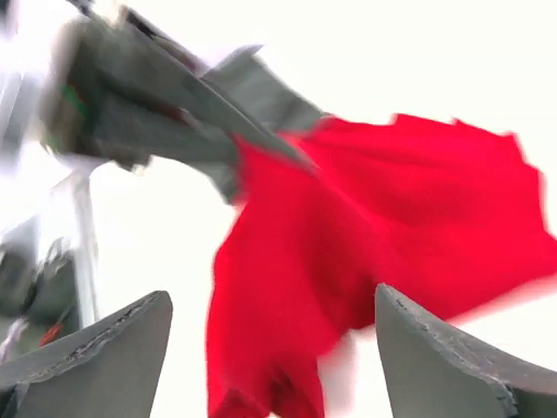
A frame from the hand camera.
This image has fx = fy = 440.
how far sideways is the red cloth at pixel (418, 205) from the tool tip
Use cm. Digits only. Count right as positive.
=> +13.9
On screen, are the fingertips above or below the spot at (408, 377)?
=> above
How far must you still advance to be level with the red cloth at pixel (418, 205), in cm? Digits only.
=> 22.8
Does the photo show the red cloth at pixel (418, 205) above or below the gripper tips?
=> above
